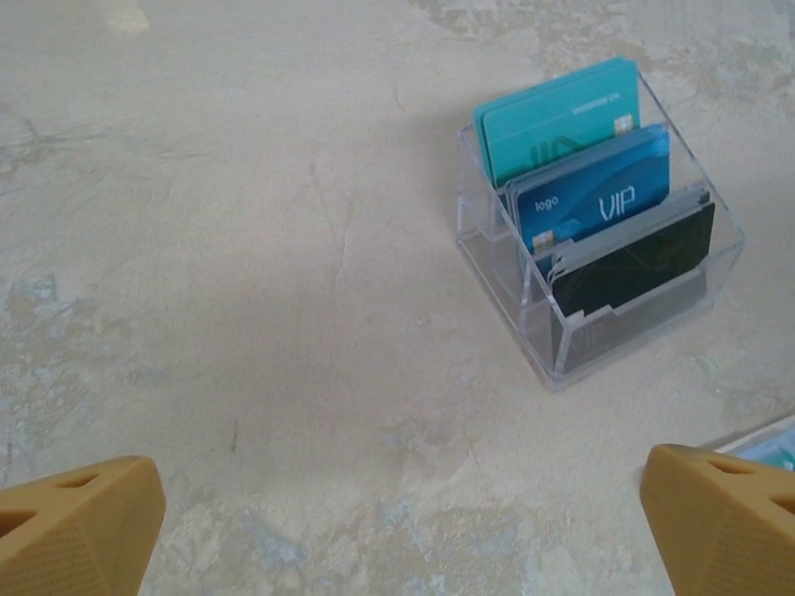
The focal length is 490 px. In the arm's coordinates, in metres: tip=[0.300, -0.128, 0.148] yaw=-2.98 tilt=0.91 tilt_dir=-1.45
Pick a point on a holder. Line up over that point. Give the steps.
Holder: at (619, 328)
Where the gripper would land: (379, 504)
Error right in the image ≈ 0.107 m
Error up in the image ≈ 0.075 m
Image right, in the arm's axes = (cos(yaw), sin(yaw)) = (cos(-2.98), sin(-2.98)) = (-0.987, -0.161)
Image up, in the arm's axes = (-sin(yaw), cos(yaw)) = (0.161, -0.987)
Move = error right × image right + error up × image up = 0.107 × (-0.987, -0.161) + 0.075 × (0.161, -0.987) = (-0.094, -0.091) m
Goal = tip + move = (0.300, -0.128) + (-0.094, -0.091) = (0.206, -0.219) m
Distance to move = √((-0.094)² + (-0.091)²) = 0.131 m
Lined up to begin with (within 0.02 m)? 0.131 ≥ 0.02, so no
